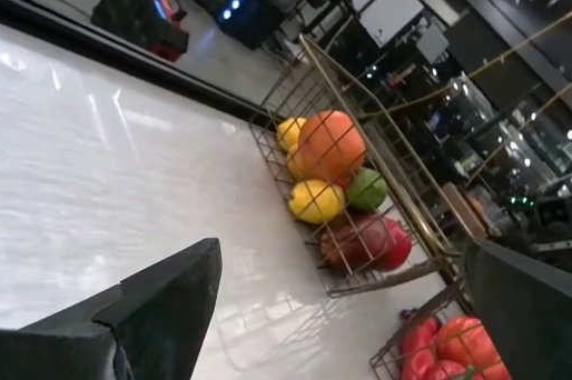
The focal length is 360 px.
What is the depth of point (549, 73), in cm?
401.6
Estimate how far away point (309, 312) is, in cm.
32.1
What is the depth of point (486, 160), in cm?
443.6
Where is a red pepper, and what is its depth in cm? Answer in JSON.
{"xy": [417, 345], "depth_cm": 37.8}
